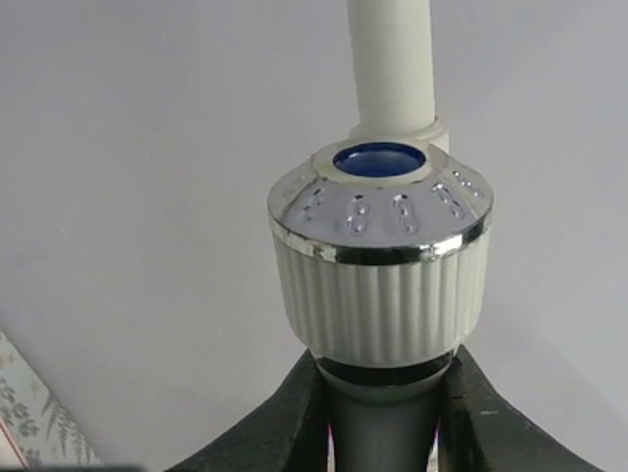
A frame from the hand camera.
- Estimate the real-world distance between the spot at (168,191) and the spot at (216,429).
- 34.4cm
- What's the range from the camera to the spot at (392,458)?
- 11.6cm
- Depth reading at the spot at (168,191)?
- 51.2cm
